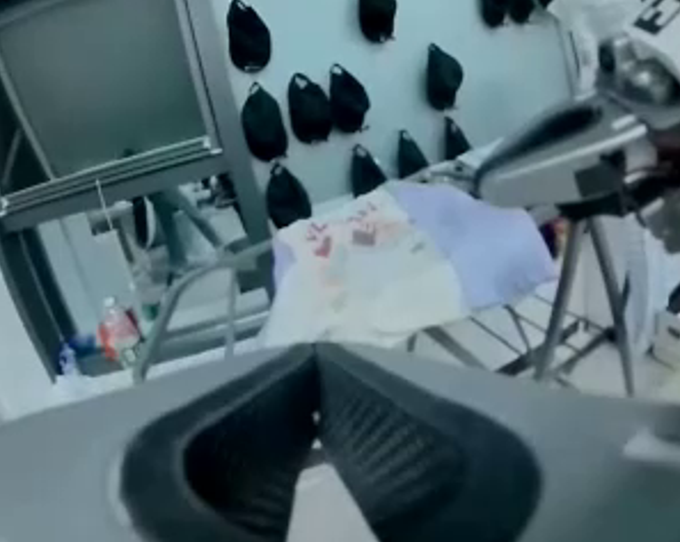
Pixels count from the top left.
For the log: distance between the surface at <113, 248> and the surface at <344, 170> (centimetres)?
97 centimetres
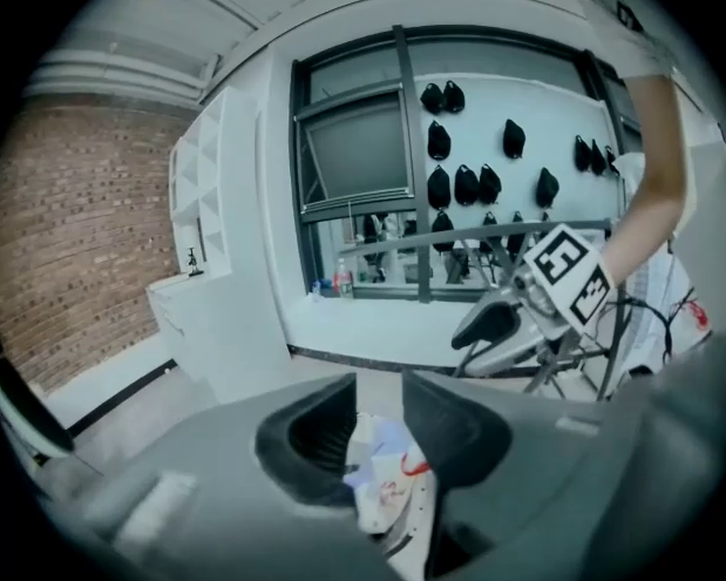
For the log: distance between the surface at <385, 147> and the surface at <233, 161> (centimetres)?
99 centimetres
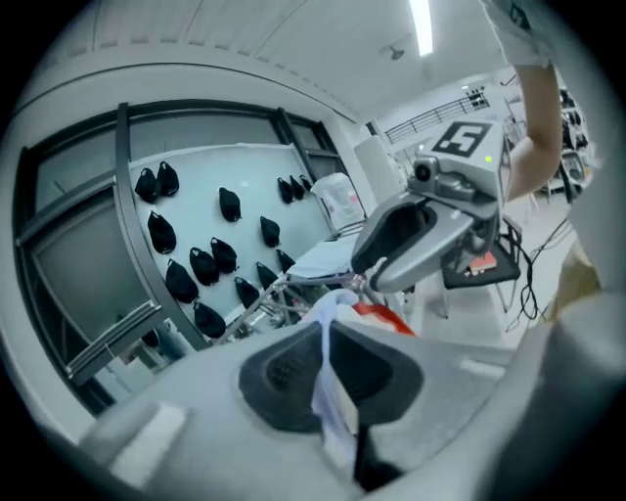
For the log: distance between the surface at <446, 231> and the surface at <280, 172> (centimetres)?
161 centimetres
